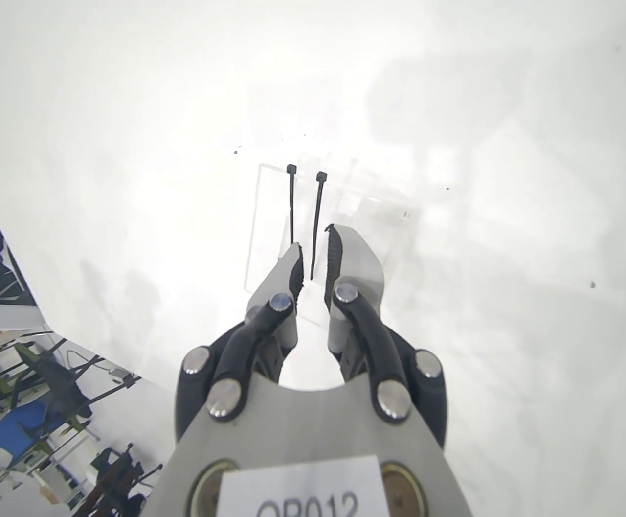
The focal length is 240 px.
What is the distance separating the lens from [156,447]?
260.5 centimetres

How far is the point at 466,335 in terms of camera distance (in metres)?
0.16

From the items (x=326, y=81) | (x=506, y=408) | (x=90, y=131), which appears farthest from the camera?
(x=90, y=131)

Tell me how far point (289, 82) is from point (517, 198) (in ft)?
0.50

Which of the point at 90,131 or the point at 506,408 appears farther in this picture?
the point at 90,131

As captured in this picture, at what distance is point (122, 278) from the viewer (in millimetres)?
299

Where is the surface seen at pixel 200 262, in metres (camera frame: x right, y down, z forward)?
(-0.123, 0.017, 0.232)

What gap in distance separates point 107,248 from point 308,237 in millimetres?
296

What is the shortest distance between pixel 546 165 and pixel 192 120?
0.23 m

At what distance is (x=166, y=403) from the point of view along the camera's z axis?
2.09 metres

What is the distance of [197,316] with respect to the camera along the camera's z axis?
0.871 feet

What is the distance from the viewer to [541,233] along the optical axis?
0.12m

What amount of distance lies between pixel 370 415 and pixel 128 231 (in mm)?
318

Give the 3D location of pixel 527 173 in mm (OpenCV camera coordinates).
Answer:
(111, -39, 116)

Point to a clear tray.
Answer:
[263,196]

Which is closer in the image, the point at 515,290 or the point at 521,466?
the point at 515,290

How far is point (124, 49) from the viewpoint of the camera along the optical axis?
177mm

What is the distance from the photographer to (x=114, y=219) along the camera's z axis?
10.28 inches
